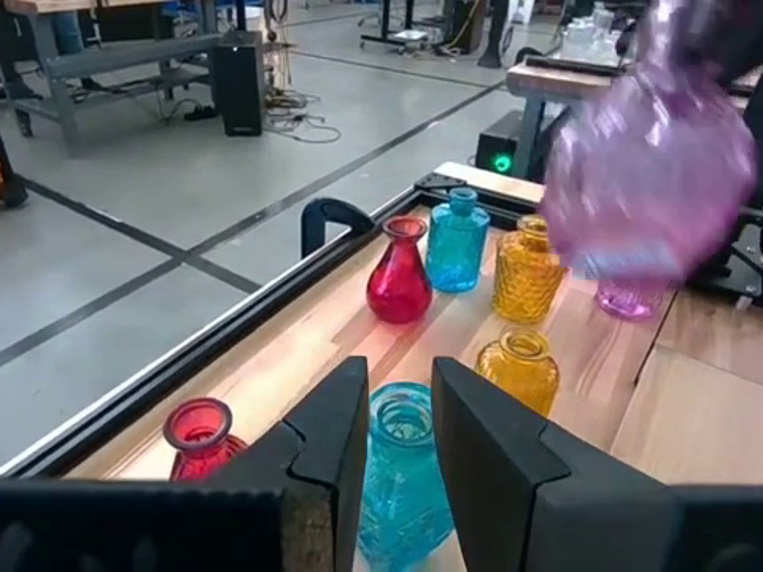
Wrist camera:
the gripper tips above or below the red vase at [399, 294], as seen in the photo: Below
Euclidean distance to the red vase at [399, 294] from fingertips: 40.7 cm
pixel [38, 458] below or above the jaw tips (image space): Below
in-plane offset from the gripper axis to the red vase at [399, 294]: Right: 2.9 cm and down: 12.5 cm
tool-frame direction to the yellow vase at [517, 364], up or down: Down
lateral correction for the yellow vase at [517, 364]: Right
